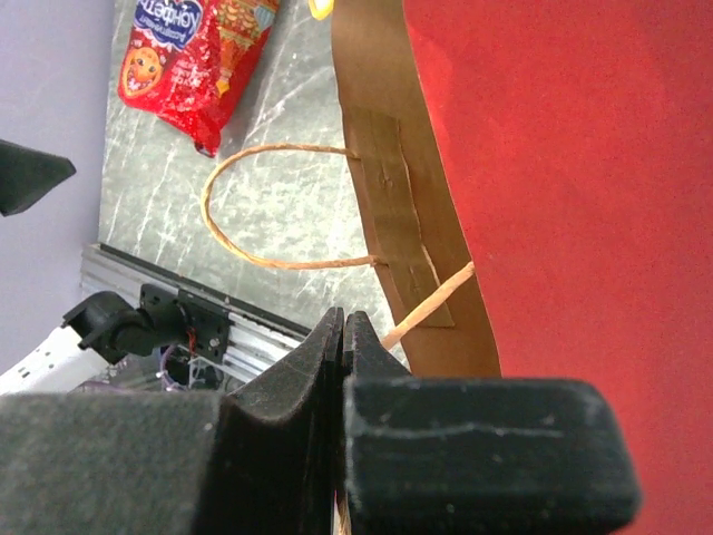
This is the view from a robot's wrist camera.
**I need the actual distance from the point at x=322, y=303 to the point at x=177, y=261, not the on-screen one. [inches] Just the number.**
10.9

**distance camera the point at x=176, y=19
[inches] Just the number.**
21.1

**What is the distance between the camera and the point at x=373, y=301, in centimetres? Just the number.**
49.7

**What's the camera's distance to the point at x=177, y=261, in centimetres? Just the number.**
67.0

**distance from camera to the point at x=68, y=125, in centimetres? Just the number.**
72.5

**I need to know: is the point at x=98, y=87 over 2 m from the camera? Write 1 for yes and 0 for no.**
0

